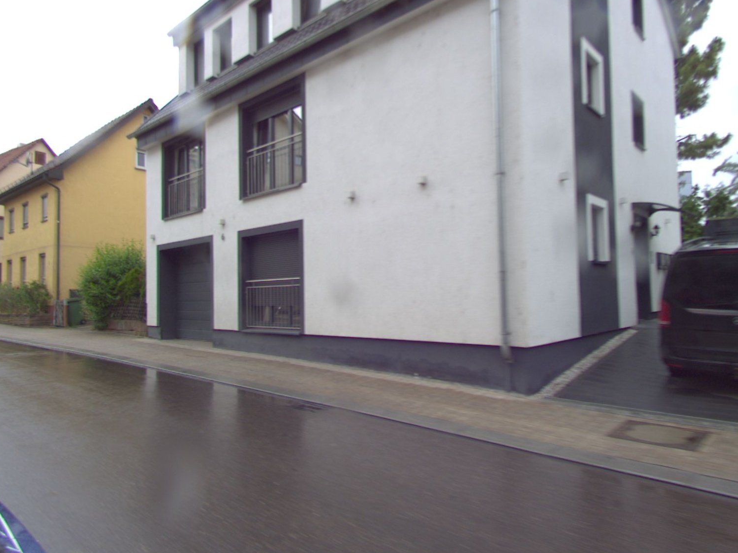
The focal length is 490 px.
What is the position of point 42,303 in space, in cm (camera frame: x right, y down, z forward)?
(-1291, 105, 2023)

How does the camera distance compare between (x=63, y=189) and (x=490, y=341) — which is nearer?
(x=490, y=341)

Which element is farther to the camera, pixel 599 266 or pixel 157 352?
pixel 157 352

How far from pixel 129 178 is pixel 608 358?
2157 centimetres

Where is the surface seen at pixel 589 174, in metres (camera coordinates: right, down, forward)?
(3.80, -1.70, 8.30)

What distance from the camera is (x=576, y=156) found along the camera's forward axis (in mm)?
7945

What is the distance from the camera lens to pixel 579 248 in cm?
780

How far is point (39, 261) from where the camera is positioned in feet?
70.6

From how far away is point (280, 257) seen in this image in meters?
10.6

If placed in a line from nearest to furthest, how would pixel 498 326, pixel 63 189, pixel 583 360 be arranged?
pixel 498 326 → pixel 583 360 → pixel 63 189

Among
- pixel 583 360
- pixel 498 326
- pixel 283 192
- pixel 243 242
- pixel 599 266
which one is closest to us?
pixel 498 326

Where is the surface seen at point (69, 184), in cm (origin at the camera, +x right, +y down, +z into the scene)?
(-1229, -369, 2088)

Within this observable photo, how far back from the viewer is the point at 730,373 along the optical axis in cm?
576

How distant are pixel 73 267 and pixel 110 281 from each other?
5.94 meters

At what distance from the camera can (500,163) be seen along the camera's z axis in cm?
668

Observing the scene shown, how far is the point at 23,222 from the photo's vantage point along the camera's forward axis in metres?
23.4

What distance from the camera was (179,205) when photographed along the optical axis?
13869mm

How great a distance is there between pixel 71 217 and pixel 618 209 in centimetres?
2063

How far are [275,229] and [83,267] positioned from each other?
10366 mm

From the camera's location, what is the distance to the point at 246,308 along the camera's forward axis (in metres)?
11.2

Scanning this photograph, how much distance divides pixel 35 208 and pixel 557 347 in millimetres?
23354

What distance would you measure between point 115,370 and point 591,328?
1453 cm

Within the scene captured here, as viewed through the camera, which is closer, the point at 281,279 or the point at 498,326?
the point at 498,326
